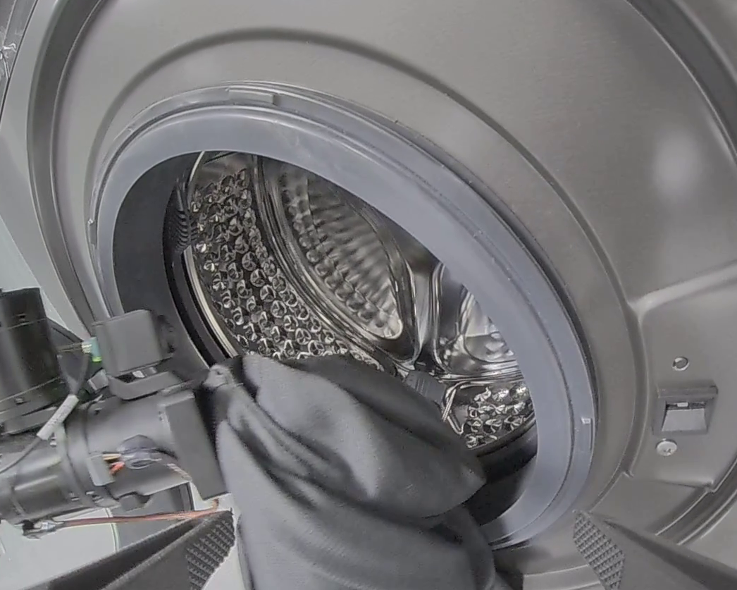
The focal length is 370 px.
### If I'm looking through this camera, how far away is the spot at column 459, row 117, in mm? A rough figure will do.
91 mm.

### Estimate how far from the lens the spot at column 624, row 538 is. (in mm) A rough figure will do.
62 mm.

### Using depth, how far is the spot at column 404, row 85 from the spot at column 192, row 141, in mm? A rough figure will do.
85 mm.

